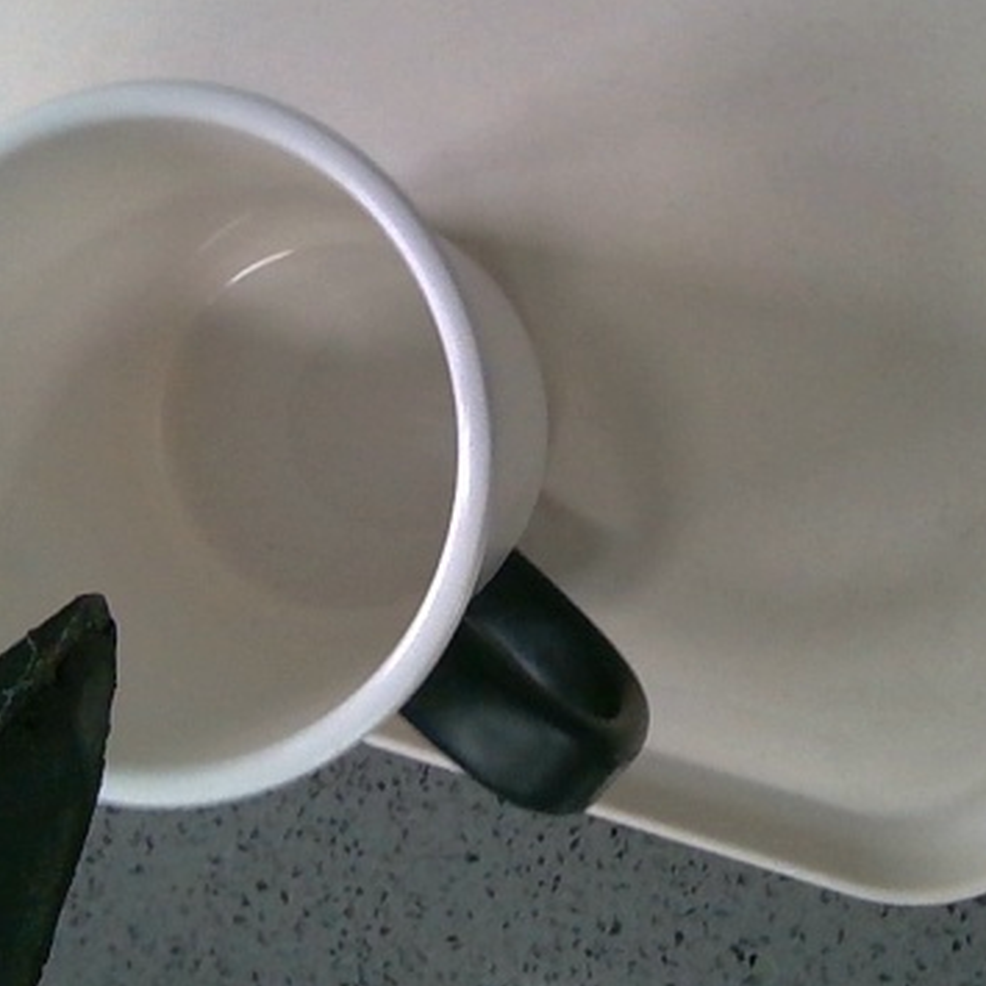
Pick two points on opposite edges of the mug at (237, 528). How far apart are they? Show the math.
Real size: about 9.0 cm
Edges: (234, 797), (243, 91)
Size in pixels = sqrt((243 - 234)^2 + (797 - 91)^2) = 706 px
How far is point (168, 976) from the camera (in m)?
0.235
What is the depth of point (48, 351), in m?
0.186
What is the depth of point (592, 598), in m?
0.219
